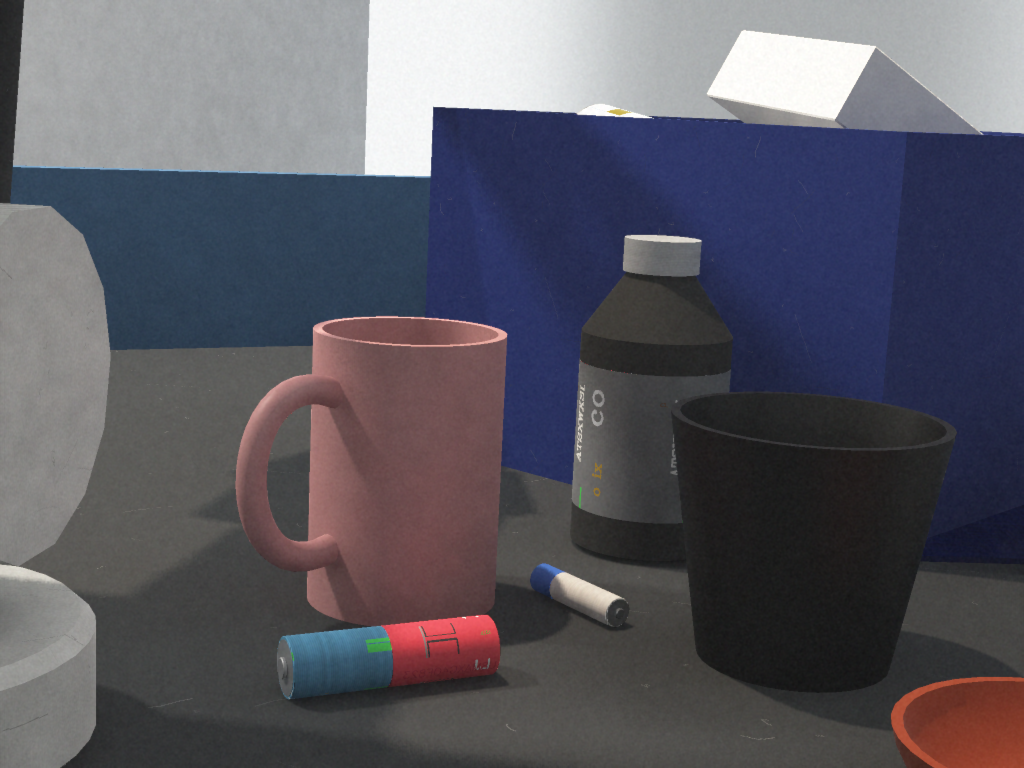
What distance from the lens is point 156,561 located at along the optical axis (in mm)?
568

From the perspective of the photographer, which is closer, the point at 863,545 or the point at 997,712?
the point at 997,712

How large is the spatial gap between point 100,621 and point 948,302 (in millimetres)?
353

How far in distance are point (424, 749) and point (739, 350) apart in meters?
0.278

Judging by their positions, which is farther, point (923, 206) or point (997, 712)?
point (923, 206)

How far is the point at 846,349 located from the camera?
60.4 centimetres

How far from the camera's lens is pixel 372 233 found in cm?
110.2

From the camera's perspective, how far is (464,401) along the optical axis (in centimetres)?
50.2

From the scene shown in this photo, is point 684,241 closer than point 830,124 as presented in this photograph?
Yes

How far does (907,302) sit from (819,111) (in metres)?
0.156

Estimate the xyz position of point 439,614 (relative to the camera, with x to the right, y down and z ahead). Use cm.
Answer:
(-2.4, 7.7, 51.1)

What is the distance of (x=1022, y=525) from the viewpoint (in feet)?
2.194

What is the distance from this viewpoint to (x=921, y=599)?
0.566 metres

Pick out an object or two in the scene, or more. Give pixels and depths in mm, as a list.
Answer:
- bottle (635,394): 580 mm
- mug (389,469): 499 mm

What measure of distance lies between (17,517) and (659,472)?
0.905 ft

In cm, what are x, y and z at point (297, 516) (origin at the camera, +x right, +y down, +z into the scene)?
(-9.0, 5.5, 63.7)

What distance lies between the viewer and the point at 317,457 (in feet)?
1.692

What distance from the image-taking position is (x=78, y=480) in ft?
1.329
